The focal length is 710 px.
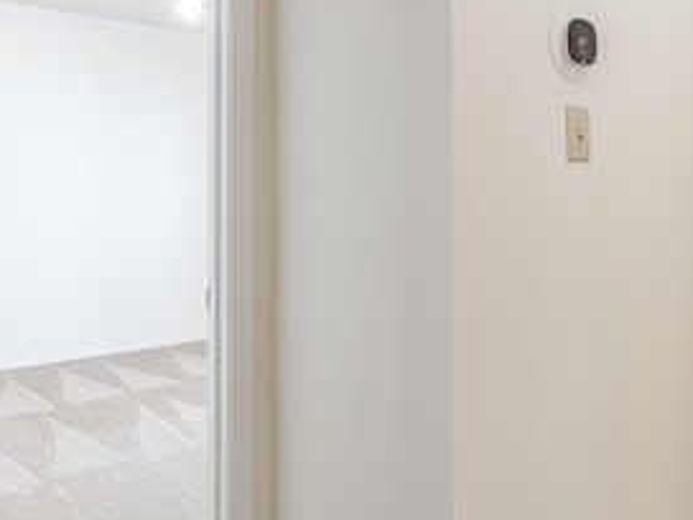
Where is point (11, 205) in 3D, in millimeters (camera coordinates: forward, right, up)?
(6014, -2351, 450)

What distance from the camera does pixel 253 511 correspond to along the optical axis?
2095 mm

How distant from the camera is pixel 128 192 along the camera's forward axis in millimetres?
6458

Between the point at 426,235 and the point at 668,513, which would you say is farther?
the point at 668,513

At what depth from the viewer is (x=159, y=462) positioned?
12.5 ft

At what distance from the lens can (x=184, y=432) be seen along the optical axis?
4.25 m

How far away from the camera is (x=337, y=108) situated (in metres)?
1.74

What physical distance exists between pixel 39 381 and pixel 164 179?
6.07ft

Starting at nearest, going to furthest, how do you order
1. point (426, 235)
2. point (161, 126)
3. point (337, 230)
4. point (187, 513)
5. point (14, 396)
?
1. point (426, 235)
2. point (337, 230)
3. point (187, 513)
4. point (14, 396)
5. point (161, 126)

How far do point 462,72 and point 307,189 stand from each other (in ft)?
2.02

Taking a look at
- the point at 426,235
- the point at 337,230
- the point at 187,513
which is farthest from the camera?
the point at 187,513

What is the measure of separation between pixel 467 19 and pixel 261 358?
110 centimetres

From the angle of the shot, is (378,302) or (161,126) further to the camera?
(161,126)

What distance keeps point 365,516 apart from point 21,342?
4929 mm

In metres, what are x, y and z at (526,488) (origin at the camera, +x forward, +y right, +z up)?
(1.58, 0.41, -0.50)

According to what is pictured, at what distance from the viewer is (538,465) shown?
1598mm

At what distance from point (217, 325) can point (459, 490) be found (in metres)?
0.86

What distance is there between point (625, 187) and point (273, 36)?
1033 millimetres

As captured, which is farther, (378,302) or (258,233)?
(258,233)

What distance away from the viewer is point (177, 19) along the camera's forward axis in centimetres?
607

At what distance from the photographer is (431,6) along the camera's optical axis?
1421 millimetres

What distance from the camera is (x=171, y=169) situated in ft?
21.7

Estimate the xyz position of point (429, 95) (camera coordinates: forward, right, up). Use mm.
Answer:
(1445, 175, 341)
